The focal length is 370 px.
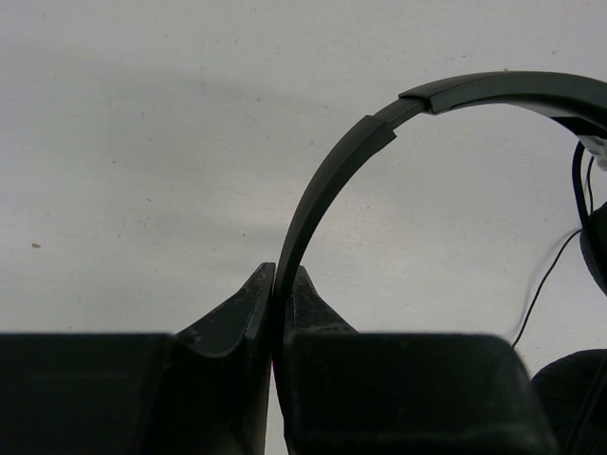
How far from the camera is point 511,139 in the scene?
0.429 m

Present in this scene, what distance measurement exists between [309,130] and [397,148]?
0.099 meters

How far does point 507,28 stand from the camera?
436mm

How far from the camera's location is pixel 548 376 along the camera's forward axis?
15.1 cm

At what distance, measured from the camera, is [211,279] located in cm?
35.9

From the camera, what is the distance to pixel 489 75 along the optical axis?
0.092 metres

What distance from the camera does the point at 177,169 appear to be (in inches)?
14.14

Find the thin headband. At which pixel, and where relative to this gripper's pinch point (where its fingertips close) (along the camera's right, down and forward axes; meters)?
(332, 181), offset (0.015, -0.030, -0.052)

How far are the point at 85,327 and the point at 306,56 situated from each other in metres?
0.343

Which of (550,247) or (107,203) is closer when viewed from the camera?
(107,203)

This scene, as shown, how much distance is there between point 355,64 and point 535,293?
32.9cm

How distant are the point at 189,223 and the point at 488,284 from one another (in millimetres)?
330

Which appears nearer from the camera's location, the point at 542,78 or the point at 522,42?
the point at 542,78

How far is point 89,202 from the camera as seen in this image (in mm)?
343

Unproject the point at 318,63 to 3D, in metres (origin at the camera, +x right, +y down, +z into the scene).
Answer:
(0.023, -0.177, 0.391)

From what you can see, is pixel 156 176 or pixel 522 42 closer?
pixel 156 176

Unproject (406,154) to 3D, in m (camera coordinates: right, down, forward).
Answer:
(0.120, -0.084, 0.404)

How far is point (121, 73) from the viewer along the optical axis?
354mm
